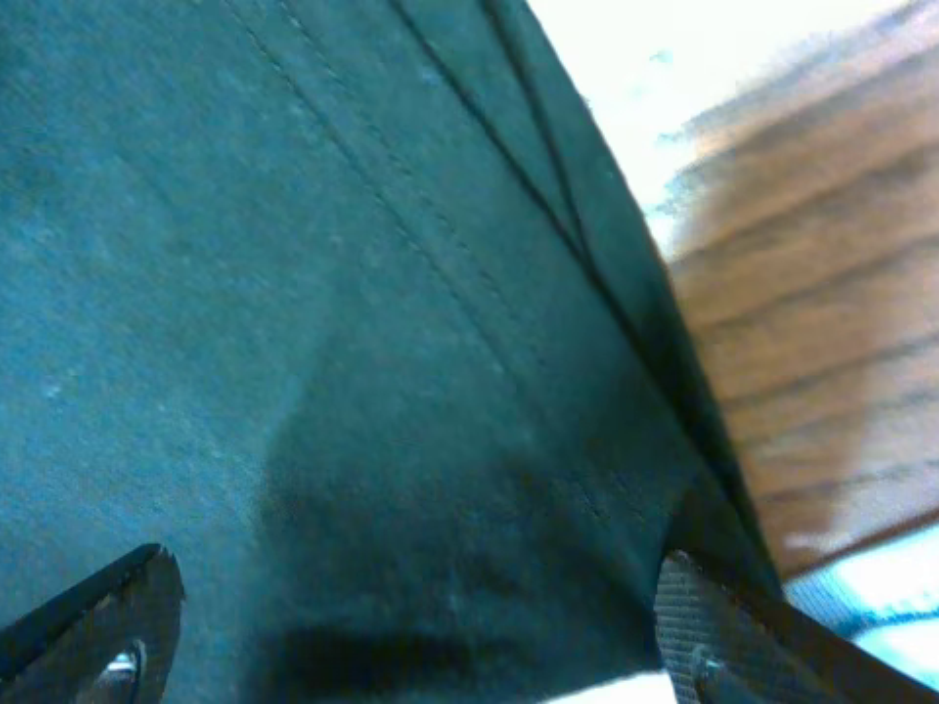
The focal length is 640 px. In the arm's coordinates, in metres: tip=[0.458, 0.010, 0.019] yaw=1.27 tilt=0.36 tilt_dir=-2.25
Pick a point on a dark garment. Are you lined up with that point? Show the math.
Dark garment: at (237, 311)
Where the gripper would land: (452, 515)
Gap right in the picture ≈ -0.039 m
Gap up in the picture ≈ 0.034 m
Picture right, in the arm's axes = (cos(yaw), sin(yaw)) = (cos(1.27), sin(1.27)) = (0.296, 0.955)
Picture up, in the arm's axes = (-sin(yaw), cos(yaw)) = (-0.955, 0.296)
Move = gap right * picture right + gap up * picture up = -0.039 * (0.296, 0.955) + 0.034 * (-0.955, 0.296) = (-0.044, -0.027) m
New position = tip + move = (0.458, 0.010) + (-0.044, -0.027) = (0.414, -0.017) m
Distance to move = sqrt((-0.044)^2 + (-0.027)^2) = 0.052 m
Lined up (within 0.02 m)? 0.052 >= 0.02, so no
